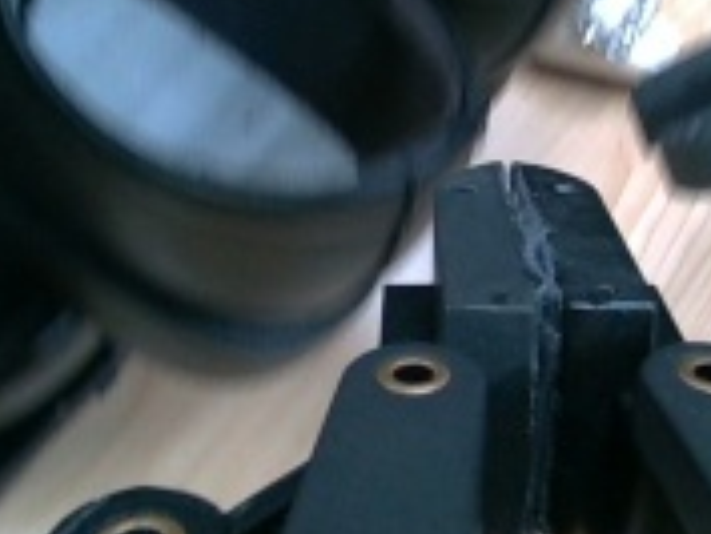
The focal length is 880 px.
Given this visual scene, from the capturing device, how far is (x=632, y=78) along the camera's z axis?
41.7 centimetres

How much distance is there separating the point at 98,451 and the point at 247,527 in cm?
26.2

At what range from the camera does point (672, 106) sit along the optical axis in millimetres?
244

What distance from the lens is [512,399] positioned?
0.264 ft

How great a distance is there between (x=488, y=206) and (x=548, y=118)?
33.6cm

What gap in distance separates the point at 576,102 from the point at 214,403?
0.234 m

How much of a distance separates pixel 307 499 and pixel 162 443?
27.1cm

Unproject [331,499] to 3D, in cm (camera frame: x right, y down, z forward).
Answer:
(-0.2, 1.6, 6.1)

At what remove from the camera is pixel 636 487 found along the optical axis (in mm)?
82

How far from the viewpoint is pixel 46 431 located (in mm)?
306

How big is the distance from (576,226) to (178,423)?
0.833ft

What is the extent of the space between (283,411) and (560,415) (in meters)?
0.257

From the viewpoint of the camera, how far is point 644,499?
3.18 inches

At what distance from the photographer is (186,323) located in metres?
0.191

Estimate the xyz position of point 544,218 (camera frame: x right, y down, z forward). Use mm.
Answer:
(21, -5, 97)

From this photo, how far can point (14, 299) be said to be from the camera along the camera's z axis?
21.8 centimetres

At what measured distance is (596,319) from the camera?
0.079 meters

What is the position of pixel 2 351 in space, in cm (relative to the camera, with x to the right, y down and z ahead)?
(-8.4, 2.0, 21.7)
